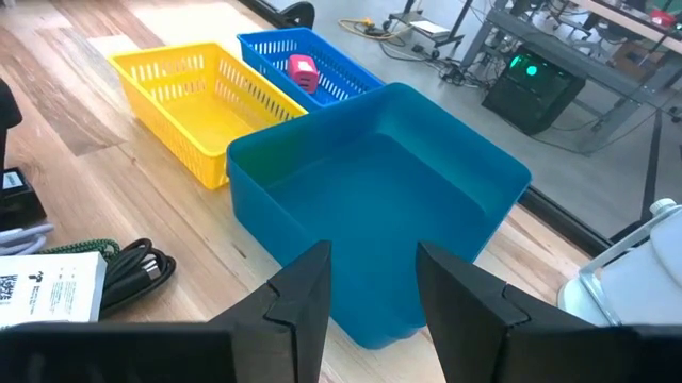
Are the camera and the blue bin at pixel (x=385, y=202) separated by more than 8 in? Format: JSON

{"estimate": true}

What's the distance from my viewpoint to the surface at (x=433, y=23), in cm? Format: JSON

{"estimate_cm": 317.2}

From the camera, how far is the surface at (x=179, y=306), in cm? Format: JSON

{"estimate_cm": 23.4}

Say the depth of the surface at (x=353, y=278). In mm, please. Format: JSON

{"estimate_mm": 210}

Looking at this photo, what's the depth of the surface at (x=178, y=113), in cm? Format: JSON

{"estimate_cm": 36.1}

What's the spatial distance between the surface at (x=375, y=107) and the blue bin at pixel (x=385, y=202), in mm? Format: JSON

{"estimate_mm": 119}

